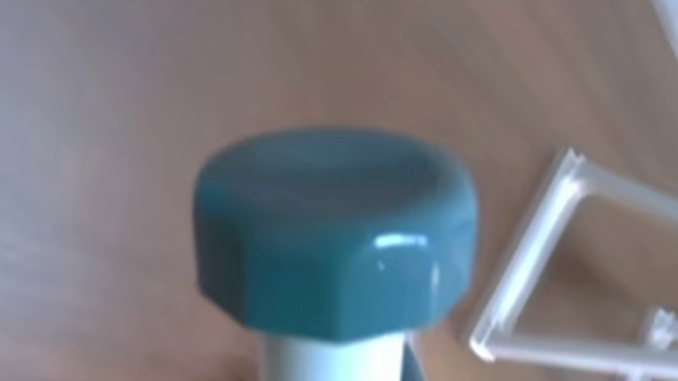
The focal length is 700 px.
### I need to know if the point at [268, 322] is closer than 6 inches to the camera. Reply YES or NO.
YES

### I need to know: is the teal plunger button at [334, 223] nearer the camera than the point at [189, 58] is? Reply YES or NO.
YES

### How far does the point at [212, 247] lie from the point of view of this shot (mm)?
68 millimetres

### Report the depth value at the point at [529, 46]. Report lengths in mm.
526 millimetres

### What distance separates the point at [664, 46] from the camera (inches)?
26.9 inches

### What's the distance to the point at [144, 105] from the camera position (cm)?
31.5 centimetres

